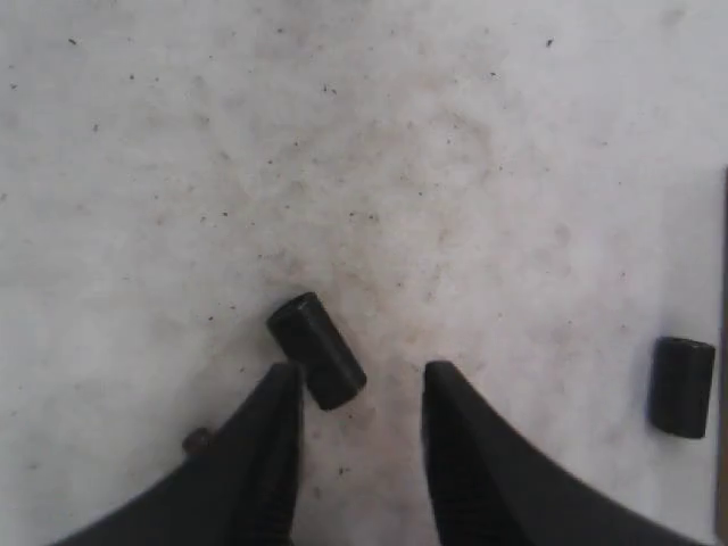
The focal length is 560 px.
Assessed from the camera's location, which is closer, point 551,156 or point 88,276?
point 88,276

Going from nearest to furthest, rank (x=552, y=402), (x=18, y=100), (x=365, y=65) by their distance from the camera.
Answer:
(x=18, y=100) < (x=365, y=65) < (x=552, y=402)

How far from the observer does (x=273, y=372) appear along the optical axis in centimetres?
10.8

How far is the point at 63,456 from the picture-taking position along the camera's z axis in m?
0.167

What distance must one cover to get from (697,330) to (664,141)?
7.5 centimetres

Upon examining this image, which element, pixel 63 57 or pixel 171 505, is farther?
pixel 63 57

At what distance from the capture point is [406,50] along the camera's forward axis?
0.619ft

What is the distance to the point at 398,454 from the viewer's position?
19.2 centimetres

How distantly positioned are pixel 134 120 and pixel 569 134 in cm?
14.8

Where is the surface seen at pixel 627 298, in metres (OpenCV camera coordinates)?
(0.099, 0.020, 0.212)

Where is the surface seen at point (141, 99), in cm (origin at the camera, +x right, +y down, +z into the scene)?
(-6.8, -4.4, 16.9)

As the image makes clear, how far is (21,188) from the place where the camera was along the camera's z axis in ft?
0.532

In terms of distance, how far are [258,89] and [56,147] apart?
2.43 inches

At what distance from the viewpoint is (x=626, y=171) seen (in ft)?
0.691

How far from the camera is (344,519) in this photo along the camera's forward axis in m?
0.188

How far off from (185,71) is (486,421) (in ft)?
0.452

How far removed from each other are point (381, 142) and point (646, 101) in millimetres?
105

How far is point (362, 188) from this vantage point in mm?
186

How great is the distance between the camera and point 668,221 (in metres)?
0.216

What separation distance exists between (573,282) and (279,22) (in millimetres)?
137

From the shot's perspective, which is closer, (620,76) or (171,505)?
(171,505)

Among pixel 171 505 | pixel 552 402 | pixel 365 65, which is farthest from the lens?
pixel 552 402

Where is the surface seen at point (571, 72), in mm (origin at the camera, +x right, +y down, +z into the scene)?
(75, -63, 204)
